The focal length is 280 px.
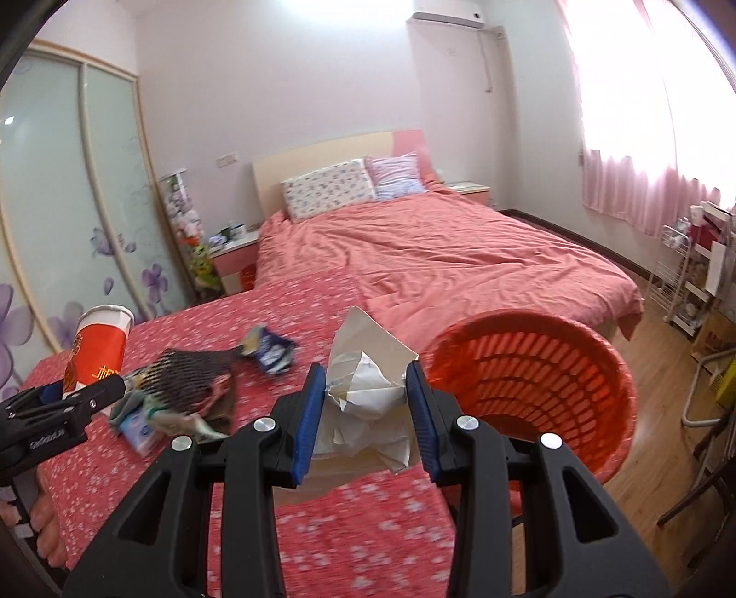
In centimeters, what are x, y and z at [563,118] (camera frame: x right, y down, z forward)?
(173.0, -160.1, 165.7)

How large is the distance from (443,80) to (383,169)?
1150mm

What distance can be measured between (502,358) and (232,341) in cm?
41.1

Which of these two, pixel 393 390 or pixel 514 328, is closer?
pixel 393 390

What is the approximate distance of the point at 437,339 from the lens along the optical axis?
34.3cm

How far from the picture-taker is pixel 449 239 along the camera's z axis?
127.1 cm

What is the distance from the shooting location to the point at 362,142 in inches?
80.69

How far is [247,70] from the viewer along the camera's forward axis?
61.05 inches

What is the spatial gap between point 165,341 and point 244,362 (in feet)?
0.746

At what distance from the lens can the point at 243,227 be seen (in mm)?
2018

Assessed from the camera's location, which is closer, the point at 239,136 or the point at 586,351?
the point at 586,351

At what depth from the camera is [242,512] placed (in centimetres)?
4.5

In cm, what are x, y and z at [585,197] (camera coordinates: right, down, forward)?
(184.8, -87.7, 176.1)

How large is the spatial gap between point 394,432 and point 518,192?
3.205m

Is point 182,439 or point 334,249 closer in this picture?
point 182,439

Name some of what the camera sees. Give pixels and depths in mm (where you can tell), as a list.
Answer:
- wire rack (686, 276)
- orange plastic basket (534, 391): 386 mm

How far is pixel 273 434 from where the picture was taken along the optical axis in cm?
7.3

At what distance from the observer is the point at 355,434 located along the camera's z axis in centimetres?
10.5
